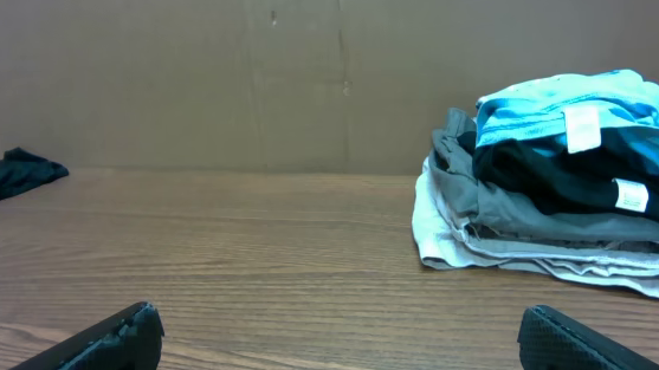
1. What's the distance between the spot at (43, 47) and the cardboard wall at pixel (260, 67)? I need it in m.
0.383 metres
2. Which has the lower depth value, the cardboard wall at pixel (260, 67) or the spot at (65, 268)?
the spot at (65, 268)
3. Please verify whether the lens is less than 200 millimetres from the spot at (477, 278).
no
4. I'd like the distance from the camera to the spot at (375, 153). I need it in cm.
64.7 centimetres
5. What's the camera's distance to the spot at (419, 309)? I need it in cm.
35.4 centimetres
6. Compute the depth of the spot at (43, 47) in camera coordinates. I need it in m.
0.658 metres
